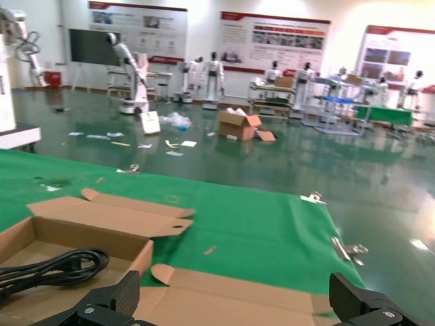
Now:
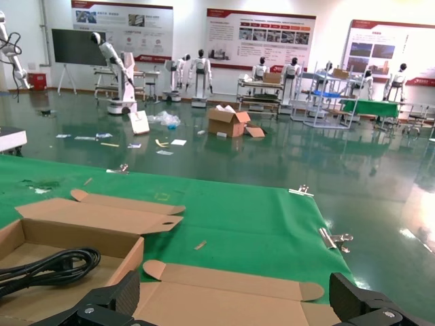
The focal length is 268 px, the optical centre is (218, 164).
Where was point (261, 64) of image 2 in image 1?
[273, 67]
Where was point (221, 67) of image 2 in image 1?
[234, 70]
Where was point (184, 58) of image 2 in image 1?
[197, 60]
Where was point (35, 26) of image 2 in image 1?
[53, 26]
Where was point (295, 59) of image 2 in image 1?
[308, 63]
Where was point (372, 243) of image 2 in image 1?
[383, 253]
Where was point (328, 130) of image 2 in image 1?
[340, 136]
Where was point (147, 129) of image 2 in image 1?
[158, 129]
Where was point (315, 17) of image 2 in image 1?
[329, 22]
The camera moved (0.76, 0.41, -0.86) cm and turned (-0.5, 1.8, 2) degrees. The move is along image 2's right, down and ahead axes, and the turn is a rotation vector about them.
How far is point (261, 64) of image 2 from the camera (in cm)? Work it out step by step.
Same point in image 1: (273, 67)
Lens distortion: small
Without the rotation = (273, 67) rotated by (0.5, -1.8, -2) degrees = (261, 63)
Disparity in y = 63 - 64 = -1 px, too small to triangulate
Estimated depth ≈ 613.8 cm
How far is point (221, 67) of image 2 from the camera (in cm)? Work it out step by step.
Same point in image 1: (234, 70)
Lens distortion: small
Without the rotation = (234, 70) rotated by (0.5, -1.8, -2) degrees = (222, 67)
Disparity in x = 222 - 221 = 1 px, too small to triangulate
Estimated depth ≈ 638.0 cm
